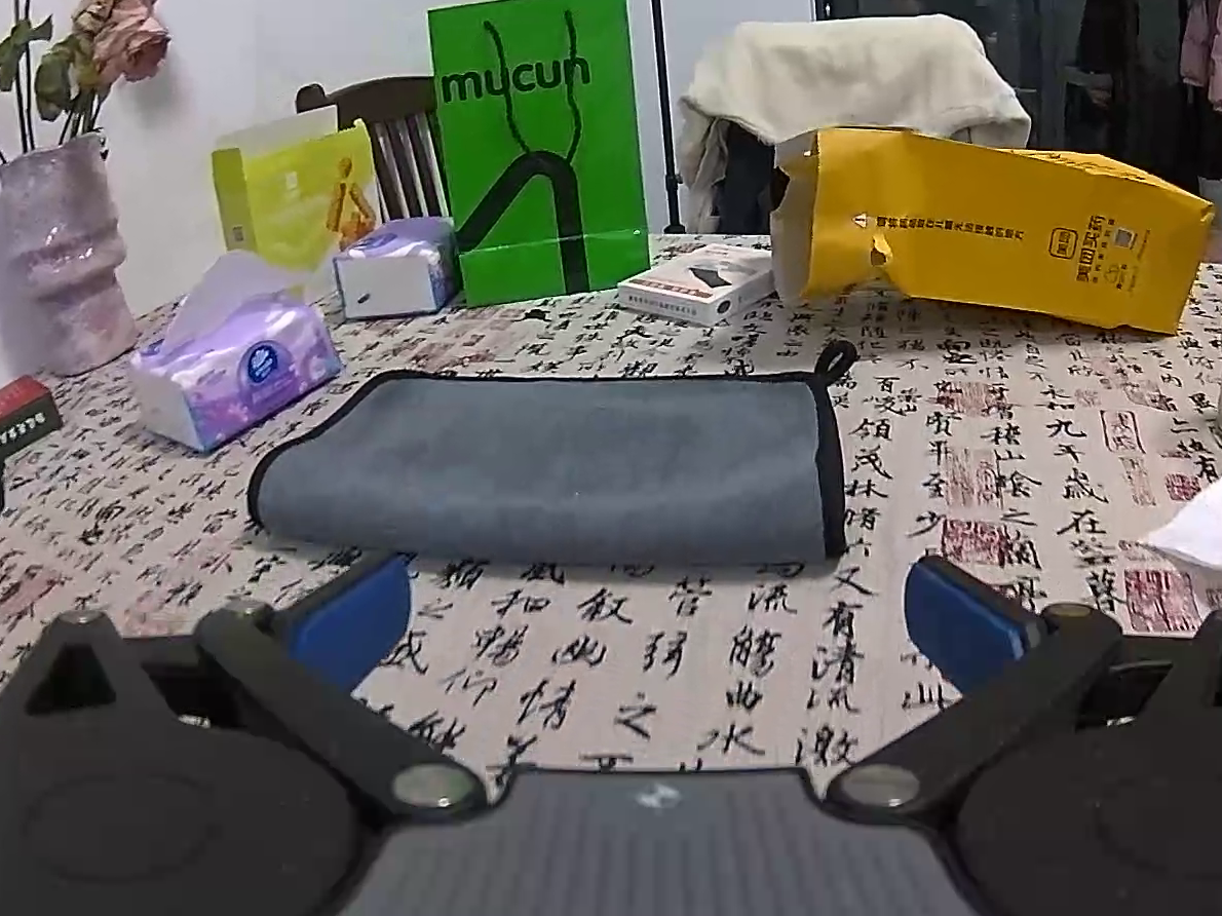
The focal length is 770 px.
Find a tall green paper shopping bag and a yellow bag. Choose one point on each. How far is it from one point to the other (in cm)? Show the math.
Tall green paper shopping bag: pixel (535, 78), depth ≈ 59.8 cm
Yellow bag: pixel (1095, 240), depth ≈ 46.5 cm
Offset in the image plane ≈ 43.6 cm
Depth offset = 59.8 − 46.5 = 13.3 cm
Straight-line distance = √(offset in the image plane² + depth offset²) = √(43.6² + 13.3²) = 45.6 cm
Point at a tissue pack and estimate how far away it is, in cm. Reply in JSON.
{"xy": [244, 356], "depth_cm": 46.5}
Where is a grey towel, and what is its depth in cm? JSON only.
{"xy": [712, 472], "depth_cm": 34.0}
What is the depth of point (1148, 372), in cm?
43.9
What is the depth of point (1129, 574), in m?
0.275
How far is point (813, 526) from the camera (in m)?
0.303
